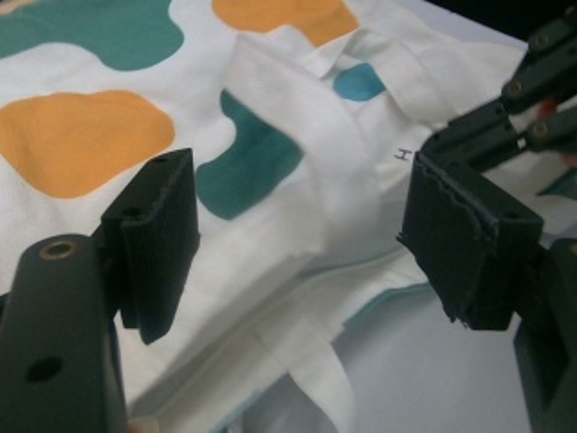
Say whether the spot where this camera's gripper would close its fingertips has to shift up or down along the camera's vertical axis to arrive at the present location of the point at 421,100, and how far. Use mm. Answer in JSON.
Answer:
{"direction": "up", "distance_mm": 69}

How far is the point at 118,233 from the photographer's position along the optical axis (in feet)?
0.243

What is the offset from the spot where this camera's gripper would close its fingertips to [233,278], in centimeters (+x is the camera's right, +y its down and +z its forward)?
(-2.5, 3.2, 6.3)

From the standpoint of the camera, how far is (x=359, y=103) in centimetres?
28.5

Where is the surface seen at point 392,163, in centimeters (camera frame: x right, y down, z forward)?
(6.1, -3.1, 23.3)

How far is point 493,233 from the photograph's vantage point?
0.247 ft

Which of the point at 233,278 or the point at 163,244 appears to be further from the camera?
the point at 233,278

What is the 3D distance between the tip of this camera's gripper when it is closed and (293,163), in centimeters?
14.0

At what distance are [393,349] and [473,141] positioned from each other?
11.0 cm

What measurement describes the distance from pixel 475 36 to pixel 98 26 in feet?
1.102

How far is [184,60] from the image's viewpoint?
0.888 ft

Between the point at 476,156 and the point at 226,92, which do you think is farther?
the point at 226,92

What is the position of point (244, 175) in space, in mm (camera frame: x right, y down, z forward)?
(-27, -25, 239)

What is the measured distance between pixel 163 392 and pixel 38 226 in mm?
94

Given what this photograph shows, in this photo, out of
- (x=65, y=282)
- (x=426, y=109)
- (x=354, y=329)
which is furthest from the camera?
(x=426, y=109)

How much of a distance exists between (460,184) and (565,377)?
4.3 cm

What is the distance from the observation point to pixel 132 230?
7.1 centimetres

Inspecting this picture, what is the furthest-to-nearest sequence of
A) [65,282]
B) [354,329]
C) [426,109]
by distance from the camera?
[426,109] > [354,329] > [65,282]

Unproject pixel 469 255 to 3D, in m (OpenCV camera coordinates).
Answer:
(0.037, 0.008, 0.082)

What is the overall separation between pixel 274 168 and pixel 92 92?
0.398 ft

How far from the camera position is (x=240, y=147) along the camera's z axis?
0.822 ft

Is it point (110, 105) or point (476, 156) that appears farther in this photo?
point (110, 105)

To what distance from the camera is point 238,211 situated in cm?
22.4

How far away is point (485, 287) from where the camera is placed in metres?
0.079

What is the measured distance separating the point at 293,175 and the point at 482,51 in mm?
171

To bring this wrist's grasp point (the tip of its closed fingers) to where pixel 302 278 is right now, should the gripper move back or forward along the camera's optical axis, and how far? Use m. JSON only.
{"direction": "forward", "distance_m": 0.085}

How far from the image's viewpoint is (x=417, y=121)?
250 millimetres
